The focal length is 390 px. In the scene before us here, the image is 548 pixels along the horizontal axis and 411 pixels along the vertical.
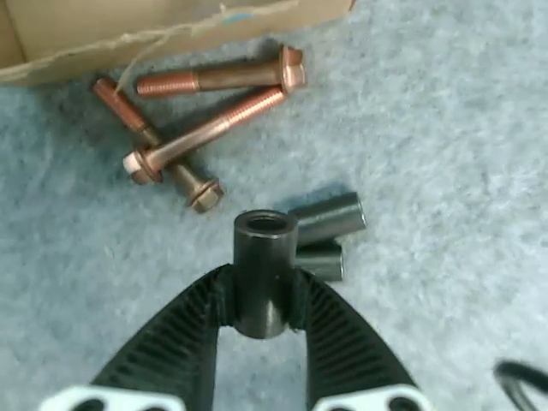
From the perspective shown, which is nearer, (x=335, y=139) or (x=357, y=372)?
(x=357, y=372)

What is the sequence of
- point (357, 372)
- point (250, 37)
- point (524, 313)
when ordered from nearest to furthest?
point (357, 372)
point (250, 37)
point (524, 313)

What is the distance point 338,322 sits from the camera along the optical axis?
9.9cm

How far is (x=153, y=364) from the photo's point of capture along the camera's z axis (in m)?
0.083

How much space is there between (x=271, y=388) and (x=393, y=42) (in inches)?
7.28

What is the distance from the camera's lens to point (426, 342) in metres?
0.200

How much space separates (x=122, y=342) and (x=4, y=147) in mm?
117

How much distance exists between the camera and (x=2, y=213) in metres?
0.200

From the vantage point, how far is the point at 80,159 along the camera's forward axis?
0.190 meters

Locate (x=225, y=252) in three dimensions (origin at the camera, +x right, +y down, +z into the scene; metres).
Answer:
(-0.030, 0.024, 0.196)

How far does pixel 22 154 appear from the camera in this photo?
0.626 ft

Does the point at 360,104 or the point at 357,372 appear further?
the point at 360,104

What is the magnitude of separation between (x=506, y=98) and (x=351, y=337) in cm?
13.4

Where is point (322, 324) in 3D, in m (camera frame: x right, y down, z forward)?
(0.010, 0.031, 0.101)

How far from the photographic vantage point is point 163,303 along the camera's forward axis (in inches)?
8.12

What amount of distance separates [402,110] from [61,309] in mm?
205

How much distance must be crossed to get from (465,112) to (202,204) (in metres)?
0.124

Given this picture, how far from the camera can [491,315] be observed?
19.4 cm

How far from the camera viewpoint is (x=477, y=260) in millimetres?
187

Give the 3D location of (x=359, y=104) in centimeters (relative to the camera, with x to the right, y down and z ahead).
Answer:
(3.4, -4.5, 17.3)

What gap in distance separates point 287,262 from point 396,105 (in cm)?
9.8

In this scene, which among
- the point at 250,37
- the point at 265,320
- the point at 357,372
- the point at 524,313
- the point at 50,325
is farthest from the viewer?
the point at 50,325

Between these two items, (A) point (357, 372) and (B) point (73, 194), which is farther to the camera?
(B) point (73, 194)
